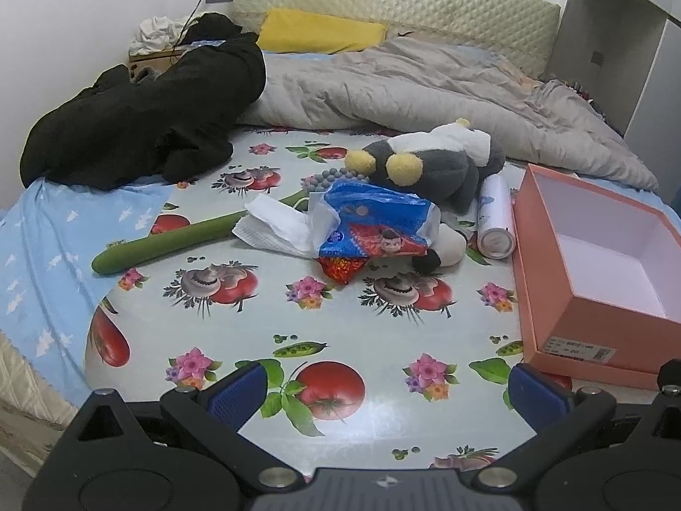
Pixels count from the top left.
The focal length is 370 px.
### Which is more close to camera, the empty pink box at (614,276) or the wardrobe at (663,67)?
the empty pink box

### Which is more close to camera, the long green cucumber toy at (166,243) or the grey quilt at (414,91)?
the long green cucumber toy

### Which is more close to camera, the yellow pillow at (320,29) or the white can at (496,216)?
the white can

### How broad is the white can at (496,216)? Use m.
around 0.057 m

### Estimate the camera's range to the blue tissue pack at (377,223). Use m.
around 0.468 m

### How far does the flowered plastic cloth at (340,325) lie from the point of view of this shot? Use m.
around 0.420 m

